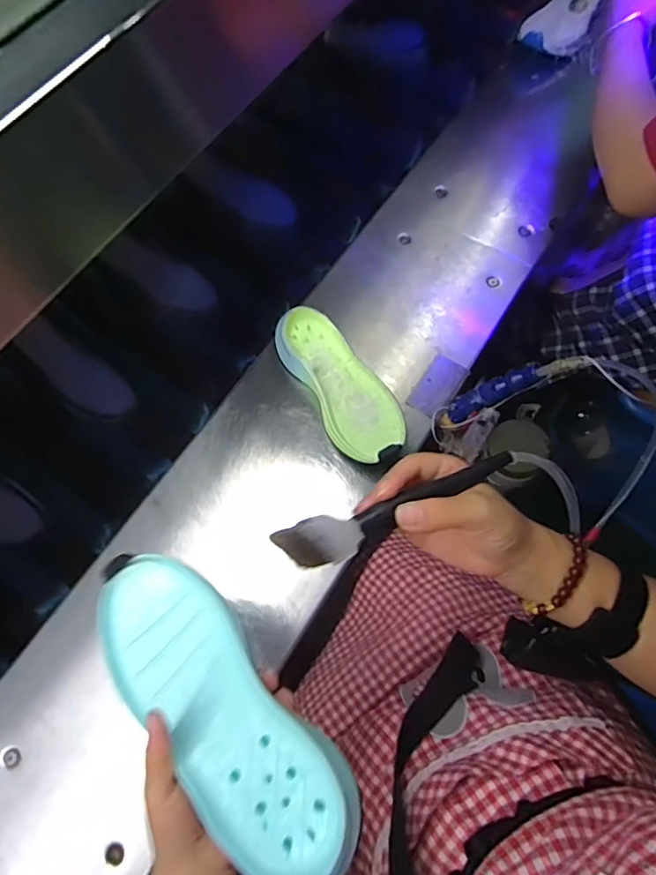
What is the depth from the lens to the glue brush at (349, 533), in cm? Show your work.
Opposite edges: (271, 542), (513, 460)
Actual span parallel to the image plane ≈ 15.9 cm
Span in the image = √((513 - 271)² + (542 - 460)²) = 256 px
Focal length ≈ 520 px
Depth = focal length × actual span / span in the image = 520 × 15.9 / 256 = 32.3 cm
